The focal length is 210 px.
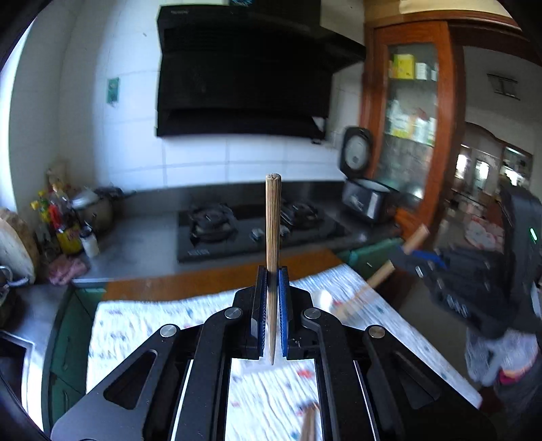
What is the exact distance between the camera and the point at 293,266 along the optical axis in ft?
2.190

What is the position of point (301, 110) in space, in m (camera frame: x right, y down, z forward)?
(0.143, -0.560, 0.968)

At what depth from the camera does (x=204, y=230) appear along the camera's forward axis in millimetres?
814

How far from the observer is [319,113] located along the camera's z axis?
101.3 cm

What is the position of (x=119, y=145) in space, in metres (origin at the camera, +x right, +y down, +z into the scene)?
(-0.755, -0.359, 0.768)

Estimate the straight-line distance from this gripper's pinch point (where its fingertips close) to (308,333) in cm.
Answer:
6.2

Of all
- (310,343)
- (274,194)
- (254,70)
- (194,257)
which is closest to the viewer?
(310,343)

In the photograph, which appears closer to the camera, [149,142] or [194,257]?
[194,257]

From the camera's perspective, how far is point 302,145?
115.4 cm

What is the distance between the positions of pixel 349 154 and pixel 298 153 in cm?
29.5

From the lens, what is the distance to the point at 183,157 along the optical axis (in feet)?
3.074

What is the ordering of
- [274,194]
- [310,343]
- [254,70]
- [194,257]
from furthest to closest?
[254,70] → [194,257] → [274,194] → [310,343]

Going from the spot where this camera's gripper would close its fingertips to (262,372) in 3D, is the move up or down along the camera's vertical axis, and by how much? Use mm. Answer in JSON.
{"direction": "down", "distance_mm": 265}

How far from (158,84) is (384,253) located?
4.398ft

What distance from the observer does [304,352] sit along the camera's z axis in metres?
0.065

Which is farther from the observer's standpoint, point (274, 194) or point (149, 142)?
point (149, 142)

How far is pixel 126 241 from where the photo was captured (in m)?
0.698

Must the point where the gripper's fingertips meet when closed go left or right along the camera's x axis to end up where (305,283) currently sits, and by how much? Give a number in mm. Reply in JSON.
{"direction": "right", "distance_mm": 94}

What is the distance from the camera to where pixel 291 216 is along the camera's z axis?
0.945m

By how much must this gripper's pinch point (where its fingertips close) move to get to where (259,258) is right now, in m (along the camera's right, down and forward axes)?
(-0.049, 0.100, 0.584)

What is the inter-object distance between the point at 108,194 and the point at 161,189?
0.288 meters

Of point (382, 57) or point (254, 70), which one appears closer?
point (254, 70)

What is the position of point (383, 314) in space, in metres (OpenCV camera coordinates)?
(0.300, 0.260, 0.468)

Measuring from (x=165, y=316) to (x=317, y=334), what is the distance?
48.9 centimetres

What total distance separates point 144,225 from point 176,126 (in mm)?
475

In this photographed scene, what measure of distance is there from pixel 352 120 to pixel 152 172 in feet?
4.058

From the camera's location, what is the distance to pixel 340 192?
54.22 inches
